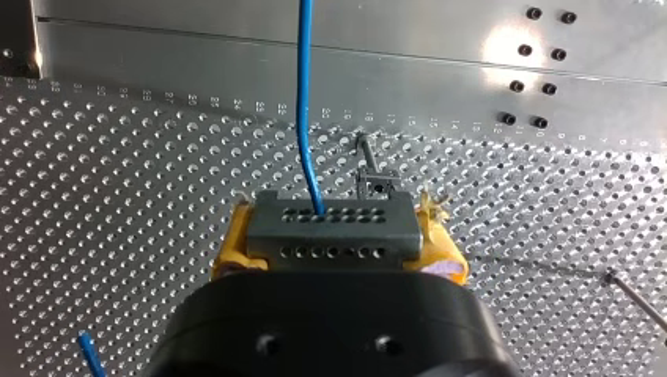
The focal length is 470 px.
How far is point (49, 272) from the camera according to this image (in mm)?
483

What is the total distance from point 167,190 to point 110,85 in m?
0.11

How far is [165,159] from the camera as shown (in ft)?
1.45

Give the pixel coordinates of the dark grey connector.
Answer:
(331, 228)

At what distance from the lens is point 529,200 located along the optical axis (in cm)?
46.2

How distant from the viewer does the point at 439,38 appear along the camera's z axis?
1.332ft

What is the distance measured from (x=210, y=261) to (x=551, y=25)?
15.17 inches

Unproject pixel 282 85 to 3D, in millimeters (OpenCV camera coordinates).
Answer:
(-44, -97, 418)

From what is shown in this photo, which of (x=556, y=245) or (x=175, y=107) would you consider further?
(x=556, y=245)

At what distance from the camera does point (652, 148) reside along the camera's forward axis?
444 millimetres

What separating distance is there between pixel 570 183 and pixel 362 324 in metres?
0.45

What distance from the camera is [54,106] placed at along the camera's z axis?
422 mm

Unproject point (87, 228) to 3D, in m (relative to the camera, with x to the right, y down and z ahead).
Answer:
(-0.240, 0.034, 0.465)

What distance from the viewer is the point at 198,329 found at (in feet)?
0.25

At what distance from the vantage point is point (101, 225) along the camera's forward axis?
467 mm

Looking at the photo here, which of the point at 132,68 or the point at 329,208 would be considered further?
the point at 132,68

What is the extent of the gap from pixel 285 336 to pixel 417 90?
14.79 inches

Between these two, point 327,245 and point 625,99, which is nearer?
point 327,245
